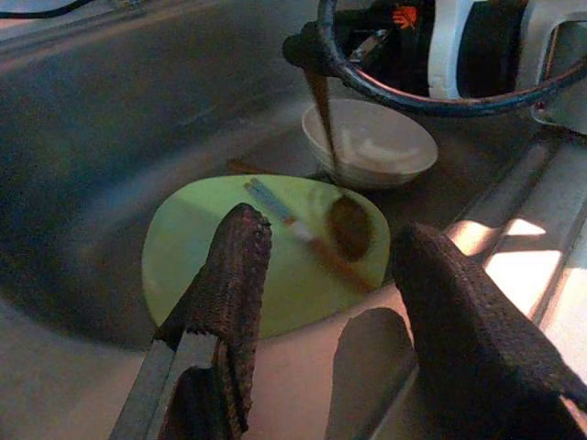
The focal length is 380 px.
### Are the camera and the brown spoon @ <348, 226> less than 60 cm apart? Yes or no?
Yes.

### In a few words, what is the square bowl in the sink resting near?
The bowl is round, not square; it's near the plate.

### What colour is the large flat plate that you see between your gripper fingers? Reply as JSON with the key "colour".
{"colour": "green"}

### camera to the white bowl @ <369, 143> distance pls
Use centimeters. No need to be exact.
42 cm.

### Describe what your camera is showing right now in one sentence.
My two dark gripper fingers reach into a metal sink holding dishes and utensils, with another robotic gripper visible at the top right.

